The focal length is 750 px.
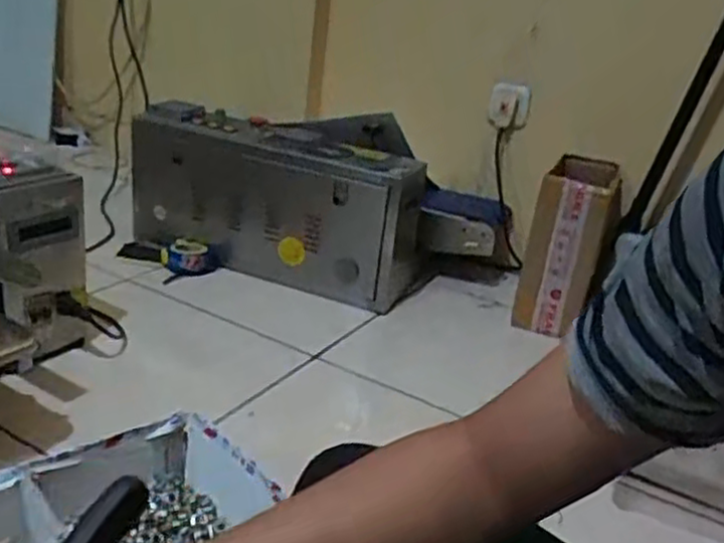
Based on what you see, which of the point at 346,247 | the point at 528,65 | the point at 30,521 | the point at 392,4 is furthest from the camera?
the point at 528,65

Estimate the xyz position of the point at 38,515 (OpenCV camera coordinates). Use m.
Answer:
(-0.282, 0.212, 0.649)

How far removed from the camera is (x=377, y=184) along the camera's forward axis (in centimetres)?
126.1

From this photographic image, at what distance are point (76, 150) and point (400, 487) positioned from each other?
6.018 ft

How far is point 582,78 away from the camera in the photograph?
1.537 metres

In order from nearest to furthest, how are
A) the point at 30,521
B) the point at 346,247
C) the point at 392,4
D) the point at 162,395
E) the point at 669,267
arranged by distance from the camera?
the point at 669,267 < the point at 30,521 < the point at 162,395 < the point at 392,4 < the point at 346,247

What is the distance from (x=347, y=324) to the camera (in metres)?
1.286

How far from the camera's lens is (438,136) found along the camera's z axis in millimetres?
1447

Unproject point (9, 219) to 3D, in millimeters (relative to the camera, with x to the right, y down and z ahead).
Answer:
(-442, -65, 935)

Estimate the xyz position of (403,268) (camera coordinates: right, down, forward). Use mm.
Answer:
(76, -5, 1355)

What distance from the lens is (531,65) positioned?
1.463m

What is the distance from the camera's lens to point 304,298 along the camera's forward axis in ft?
4.447

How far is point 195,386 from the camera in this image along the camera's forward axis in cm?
111.3

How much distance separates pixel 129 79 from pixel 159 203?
0.770m

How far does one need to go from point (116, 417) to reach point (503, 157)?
924mm

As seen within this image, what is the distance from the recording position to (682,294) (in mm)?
347

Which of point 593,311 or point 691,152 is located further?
point 691,152

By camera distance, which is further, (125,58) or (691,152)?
(125,58)

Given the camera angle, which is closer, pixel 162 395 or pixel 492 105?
pixel 162 395

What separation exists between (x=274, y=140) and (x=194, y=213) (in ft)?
0.688

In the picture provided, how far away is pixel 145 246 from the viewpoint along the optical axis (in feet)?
4.677

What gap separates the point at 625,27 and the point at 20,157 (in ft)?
3.866

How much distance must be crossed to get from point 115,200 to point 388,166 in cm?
69.6
